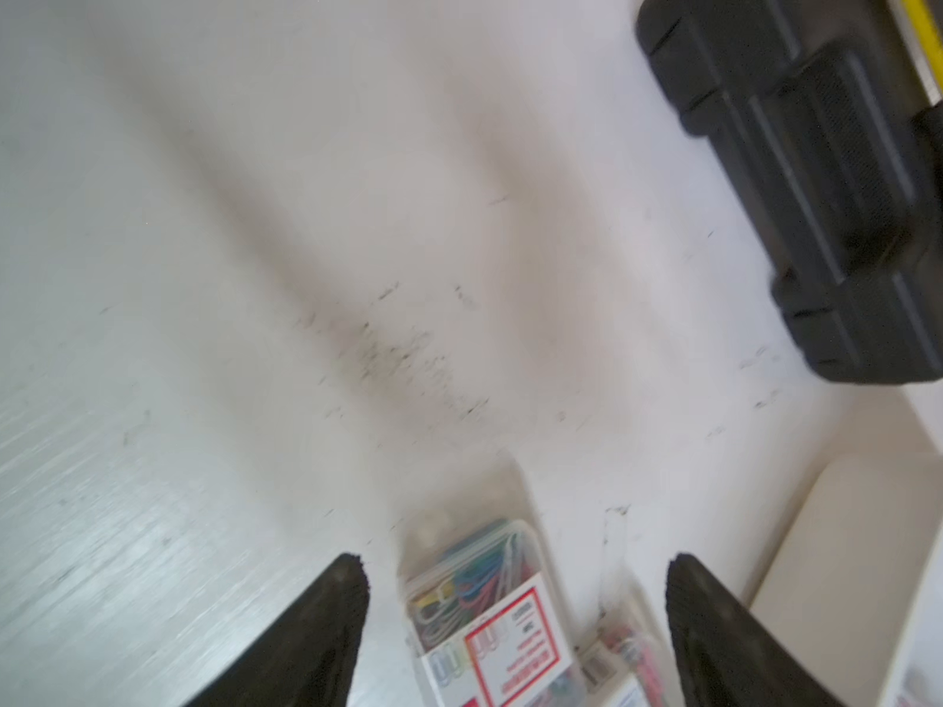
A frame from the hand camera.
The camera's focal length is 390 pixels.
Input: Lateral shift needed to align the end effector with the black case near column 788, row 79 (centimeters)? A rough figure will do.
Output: Right: 12 cm.
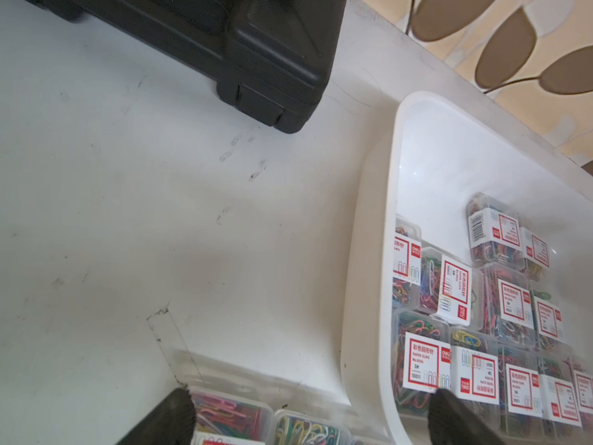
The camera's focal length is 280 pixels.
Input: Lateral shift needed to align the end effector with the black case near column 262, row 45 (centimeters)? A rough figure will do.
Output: Left: 3 cm.
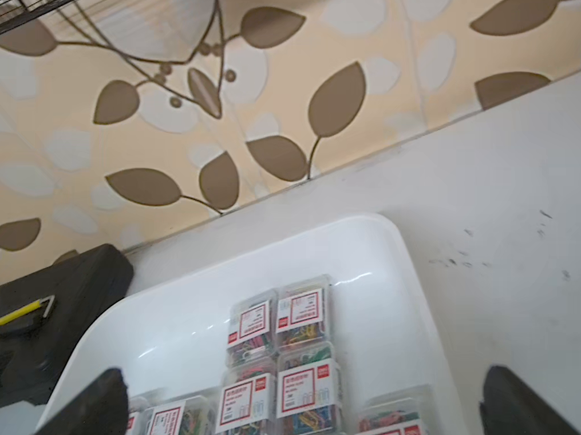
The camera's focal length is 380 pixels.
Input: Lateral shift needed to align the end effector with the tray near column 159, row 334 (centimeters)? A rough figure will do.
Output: Left: 17 cm.
